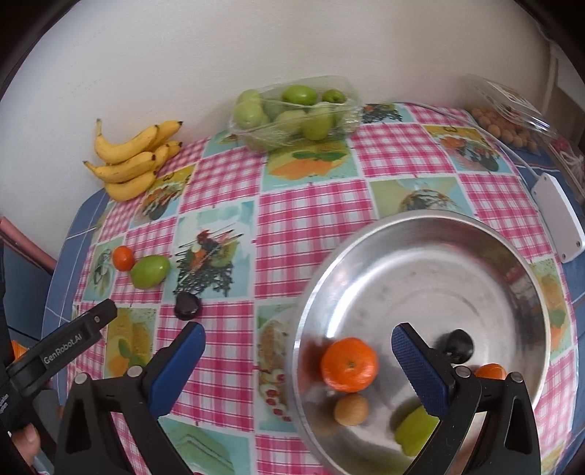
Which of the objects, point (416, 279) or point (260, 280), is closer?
point (416, 279)

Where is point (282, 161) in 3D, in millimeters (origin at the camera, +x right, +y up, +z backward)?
(-19, 127, -278)

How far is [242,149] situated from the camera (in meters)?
0.32

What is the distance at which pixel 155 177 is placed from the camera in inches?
13.42

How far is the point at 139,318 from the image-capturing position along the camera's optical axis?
225 millimetres

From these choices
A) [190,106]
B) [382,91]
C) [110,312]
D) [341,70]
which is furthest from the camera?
[190,106]

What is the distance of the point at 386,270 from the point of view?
0.19 m

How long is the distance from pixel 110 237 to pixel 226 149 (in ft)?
0.91

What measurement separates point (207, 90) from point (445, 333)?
48.3 centimetres

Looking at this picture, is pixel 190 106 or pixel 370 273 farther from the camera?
pixel 190 106

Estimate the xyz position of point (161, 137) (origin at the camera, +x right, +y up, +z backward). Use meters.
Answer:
(-0.257, 0.228, -0.324)

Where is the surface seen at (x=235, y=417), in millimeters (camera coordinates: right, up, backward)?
(-54, -142, -157)

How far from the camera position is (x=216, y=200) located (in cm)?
27.2

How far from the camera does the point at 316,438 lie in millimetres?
114

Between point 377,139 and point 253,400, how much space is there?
340 mm

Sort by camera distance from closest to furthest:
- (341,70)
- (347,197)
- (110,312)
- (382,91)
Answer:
(110,312) → (347,197) → (341,70) → (382,91)

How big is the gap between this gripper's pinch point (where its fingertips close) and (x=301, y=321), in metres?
0.03

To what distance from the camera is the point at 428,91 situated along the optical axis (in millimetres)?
275

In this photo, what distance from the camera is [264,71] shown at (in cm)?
27.9

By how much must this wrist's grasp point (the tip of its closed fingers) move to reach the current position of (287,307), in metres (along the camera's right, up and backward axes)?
(-0.009, -0.007, -0.066)

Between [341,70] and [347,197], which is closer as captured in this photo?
[347,197]

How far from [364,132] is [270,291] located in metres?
0.26

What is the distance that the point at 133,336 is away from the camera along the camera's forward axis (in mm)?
216

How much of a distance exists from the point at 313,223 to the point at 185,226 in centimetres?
16.8

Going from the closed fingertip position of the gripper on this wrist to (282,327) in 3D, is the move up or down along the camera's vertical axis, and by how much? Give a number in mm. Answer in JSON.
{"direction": "down", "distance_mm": 24}

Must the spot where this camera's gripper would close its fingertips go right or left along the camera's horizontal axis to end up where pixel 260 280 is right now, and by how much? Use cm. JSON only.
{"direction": "left", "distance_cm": 3.6}

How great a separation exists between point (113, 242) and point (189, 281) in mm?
228
